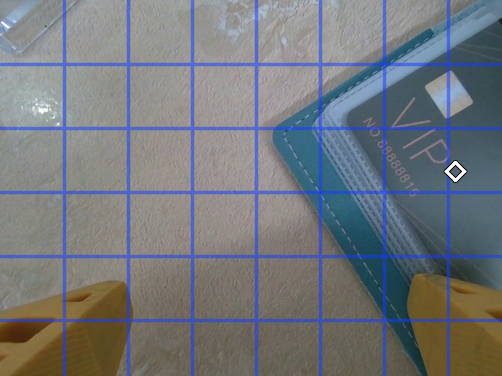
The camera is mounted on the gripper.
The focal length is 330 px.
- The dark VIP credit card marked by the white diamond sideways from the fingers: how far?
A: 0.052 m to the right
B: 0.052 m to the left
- A
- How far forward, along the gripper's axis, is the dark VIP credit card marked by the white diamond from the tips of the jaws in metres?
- 0.012 m
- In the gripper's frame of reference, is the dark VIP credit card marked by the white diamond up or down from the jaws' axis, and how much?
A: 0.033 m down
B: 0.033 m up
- B
